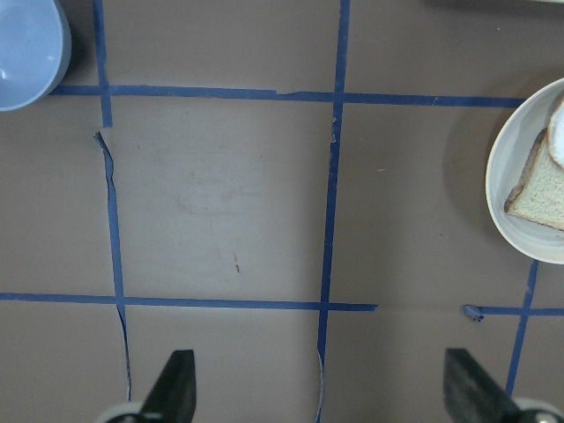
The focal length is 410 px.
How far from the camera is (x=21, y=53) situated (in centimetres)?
40.3

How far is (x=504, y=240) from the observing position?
0.463 m

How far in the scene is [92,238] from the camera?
46.0 centimetres

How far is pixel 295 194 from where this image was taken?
448 millimetres

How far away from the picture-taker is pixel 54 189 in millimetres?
445

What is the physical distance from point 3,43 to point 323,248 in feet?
1.272

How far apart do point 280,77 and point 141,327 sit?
331 mm

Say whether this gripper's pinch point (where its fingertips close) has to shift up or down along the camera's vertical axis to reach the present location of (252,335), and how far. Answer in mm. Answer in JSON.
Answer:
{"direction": "down", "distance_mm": 90}

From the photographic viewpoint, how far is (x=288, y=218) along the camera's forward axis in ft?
1.493

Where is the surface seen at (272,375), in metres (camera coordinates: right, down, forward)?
(-0.014, 0.202, 0.508)

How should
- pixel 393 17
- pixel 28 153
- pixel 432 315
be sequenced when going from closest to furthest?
pixel 393 17 < pixel 28 153 < pixel 432 315

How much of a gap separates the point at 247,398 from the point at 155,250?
0.731ft

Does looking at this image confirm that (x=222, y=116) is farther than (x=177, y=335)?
No

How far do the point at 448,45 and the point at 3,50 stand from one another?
17.45 inches

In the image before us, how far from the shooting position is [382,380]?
1.676 feet

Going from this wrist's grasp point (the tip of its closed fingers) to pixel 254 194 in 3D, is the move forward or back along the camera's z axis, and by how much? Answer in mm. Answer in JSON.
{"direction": "forward", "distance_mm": 288}

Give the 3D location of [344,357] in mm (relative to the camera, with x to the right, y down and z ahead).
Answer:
(73, 177, 502)

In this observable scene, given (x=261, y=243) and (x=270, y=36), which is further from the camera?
(x=261, y=243)

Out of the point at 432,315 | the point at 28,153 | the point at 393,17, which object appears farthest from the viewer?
the point at 432,315

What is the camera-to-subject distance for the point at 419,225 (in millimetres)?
458

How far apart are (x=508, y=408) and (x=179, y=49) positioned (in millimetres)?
404

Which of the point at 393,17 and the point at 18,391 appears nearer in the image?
the point at 393,17

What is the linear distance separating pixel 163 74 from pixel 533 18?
0.374m

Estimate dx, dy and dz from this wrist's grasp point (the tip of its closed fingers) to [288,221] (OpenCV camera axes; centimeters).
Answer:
(-0.8, -4.8, 29.6)

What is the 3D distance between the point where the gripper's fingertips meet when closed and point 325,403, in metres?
0.405

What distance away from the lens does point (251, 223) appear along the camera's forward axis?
45.7cm

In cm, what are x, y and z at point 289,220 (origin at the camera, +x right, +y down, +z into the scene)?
(0.6, 0.8, 45.6)
